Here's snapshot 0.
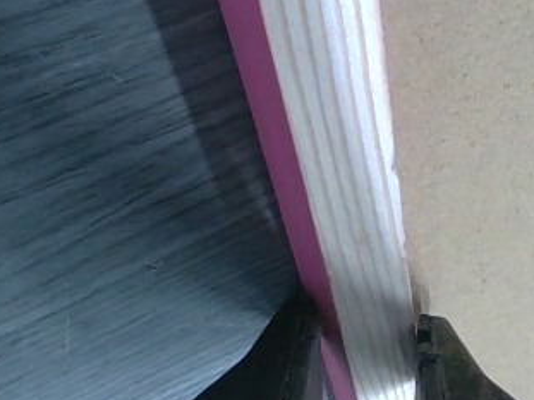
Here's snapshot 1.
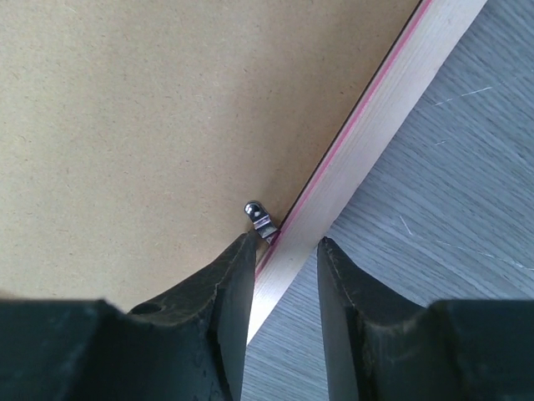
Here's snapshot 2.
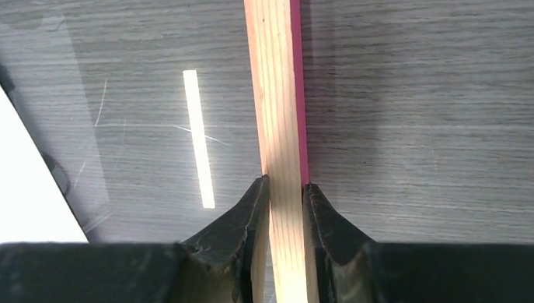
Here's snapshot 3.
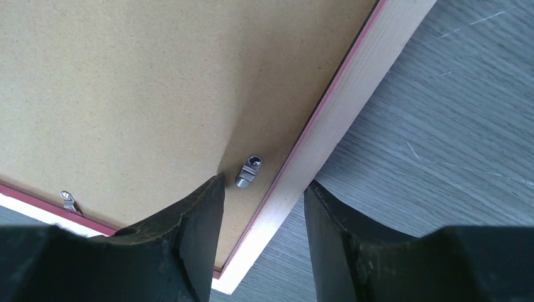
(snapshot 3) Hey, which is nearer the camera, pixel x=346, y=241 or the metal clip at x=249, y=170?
pixel x=346, y=241

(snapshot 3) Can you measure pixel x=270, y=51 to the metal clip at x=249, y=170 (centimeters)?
6.1 cm

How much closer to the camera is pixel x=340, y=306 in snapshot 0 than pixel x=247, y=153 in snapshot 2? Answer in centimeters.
2.6 cm

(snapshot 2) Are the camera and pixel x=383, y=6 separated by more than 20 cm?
no

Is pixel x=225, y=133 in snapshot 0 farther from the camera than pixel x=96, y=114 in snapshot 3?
no

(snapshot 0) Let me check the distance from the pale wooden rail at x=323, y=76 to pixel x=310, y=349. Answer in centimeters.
4.2 cm

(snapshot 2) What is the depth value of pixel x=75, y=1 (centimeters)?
16.2 cm

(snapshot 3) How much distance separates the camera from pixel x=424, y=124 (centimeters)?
12.5 cm

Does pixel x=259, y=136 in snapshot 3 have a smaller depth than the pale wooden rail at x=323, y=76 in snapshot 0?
no

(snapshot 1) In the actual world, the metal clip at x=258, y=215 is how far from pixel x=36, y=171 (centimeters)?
8.8 cm

